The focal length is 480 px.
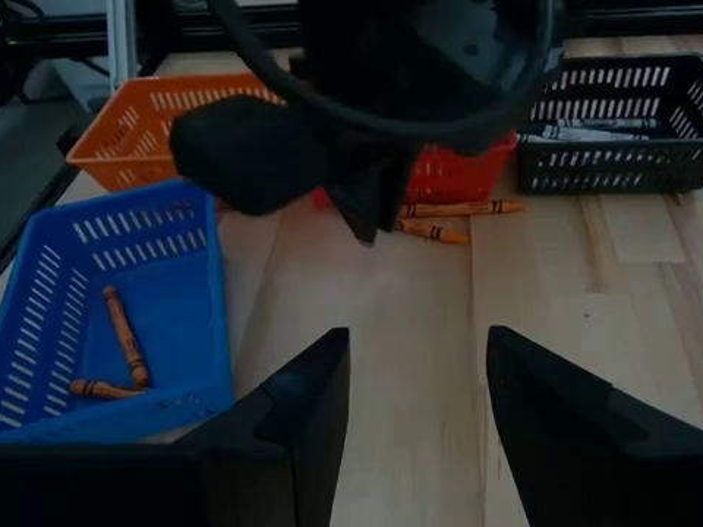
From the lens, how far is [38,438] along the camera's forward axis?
0.694 feet

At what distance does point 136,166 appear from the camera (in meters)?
0.34

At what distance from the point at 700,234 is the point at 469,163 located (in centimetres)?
16.0

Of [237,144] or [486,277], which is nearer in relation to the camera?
[237,144]

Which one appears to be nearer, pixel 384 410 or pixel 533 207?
pixel 384 410

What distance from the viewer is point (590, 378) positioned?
3.01 inches

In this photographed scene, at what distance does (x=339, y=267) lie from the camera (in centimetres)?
31.8

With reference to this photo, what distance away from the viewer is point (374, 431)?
0.796 ft

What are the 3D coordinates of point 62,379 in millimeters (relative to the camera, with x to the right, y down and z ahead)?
(-161, 65, 271)

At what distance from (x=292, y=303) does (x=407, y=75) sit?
0.16 meters

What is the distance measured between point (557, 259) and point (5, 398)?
311 mm

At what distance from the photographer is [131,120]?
0.40 m

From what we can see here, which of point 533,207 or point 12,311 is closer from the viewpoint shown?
point 12,311

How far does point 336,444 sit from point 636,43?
54.1 cm

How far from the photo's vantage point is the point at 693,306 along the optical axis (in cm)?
26.7

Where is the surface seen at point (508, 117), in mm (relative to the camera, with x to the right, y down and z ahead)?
(60, -55, 177)

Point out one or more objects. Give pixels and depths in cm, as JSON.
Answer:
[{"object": "red basket", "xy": [451, 173], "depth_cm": 31.6}]

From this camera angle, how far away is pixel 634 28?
0.47m
